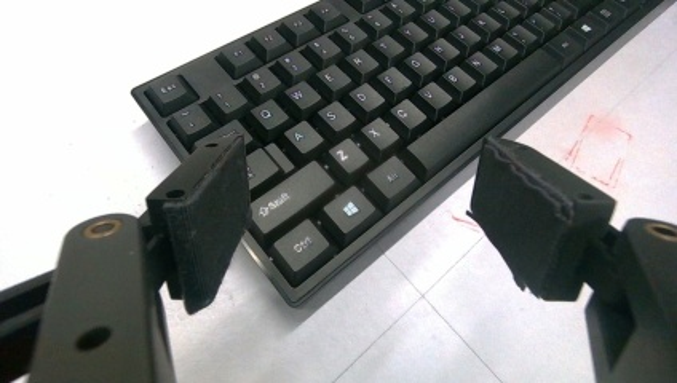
Is the space bar more or less of a hazard to an arm working on the left side of the view than to one on the right?
=> Less
Starting at the middle of the photo, does the path to the space bar head towards or away from the left border?
=> Away from
